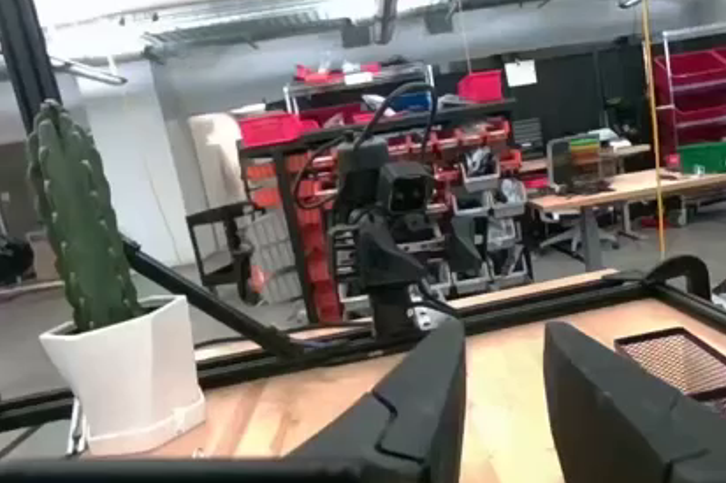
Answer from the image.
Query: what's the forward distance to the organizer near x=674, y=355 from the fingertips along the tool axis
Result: Looking down the gripper's axis, the fingertips are behind the organizer near x=674, y=355 by 25.4 cm.
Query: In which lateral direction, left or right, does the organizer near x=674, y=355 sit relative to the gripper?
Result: In this image, the organizer near x=674, y=355 sits on the gripper's right.
